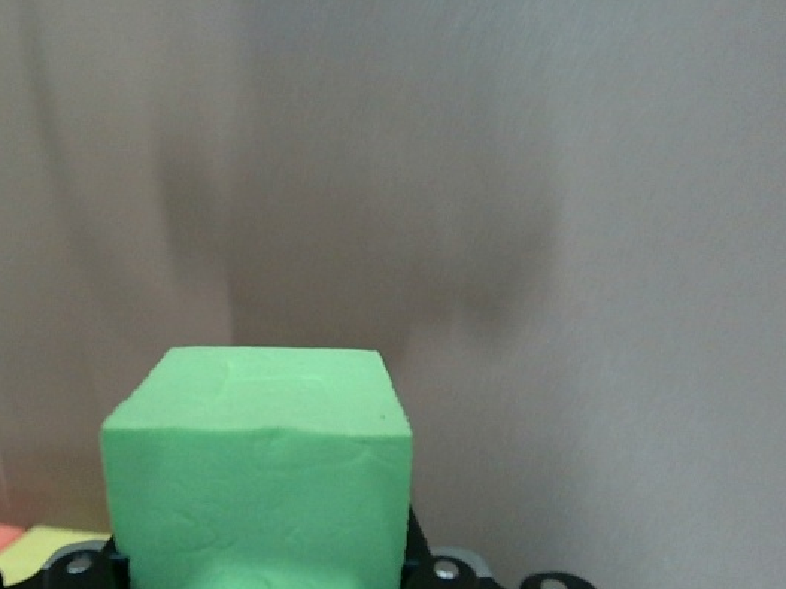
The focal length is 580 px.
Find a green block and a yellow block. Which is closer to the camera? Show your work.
Green block: pixel (257, 462), depth ≈ 10.6 cm
Yellow block: pixel (21, 559), depth ≈ 26.8 cm
Compare the depths: 10.6 < 26.8
Answer: green block
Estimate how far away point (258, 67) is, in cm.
21.5
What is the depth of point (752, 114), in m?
0.17
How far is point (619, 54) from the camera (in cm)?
18.1
